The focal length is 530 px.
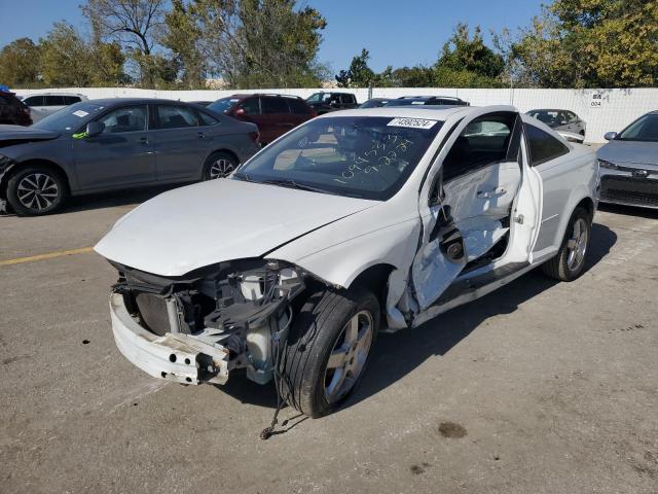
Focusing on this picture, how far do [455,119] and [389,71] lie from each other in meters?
40.3

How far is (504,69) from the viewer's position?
32.8m

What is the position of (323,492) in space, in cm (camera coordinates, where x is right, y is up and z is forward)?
(-3, -113, 245)

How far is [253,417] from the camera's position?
302cm

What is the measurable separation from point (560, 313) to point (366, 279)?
2.26m

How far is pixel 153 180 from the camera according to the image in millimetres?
8594

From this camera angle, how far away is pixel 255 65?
41.6 meters

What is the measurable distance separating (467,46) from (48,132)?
108 feet

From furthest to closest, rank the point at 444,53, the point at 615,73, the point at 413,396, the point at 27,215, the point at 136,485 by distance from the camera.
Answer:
the point at 444,53
the point at 615,73
the point at 27,215
the point at 413,396
the point at 136,485

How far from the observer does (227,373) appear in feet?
8.36

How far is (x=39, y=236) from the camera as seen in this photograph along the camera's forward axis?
21.8ft

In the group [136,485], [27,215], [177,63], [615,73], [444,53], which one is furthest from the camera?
[177,63]

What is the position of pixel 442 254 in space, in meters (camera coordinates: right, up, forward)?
(0.79, -0.05, 3.71)

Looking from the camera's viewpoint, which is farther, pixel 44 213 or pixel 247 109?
pixel 247 109

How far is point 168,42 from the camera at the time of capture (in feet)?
150

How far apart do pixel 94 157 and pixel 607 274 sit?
6.93 metres

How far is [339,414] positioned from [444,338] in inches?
50.8

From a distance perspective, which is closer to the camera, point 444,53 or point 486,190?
point 486,190

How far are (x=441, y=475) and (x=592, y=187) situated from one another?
3.86 m

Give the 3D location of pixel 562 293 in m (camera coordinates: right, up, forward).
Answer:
(2.20, -0.44, 5.02)

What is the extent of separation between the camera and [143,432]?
2869mm

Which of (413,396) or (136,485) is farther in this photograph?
(413,396)

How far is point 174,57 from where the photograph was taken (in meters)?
46.8
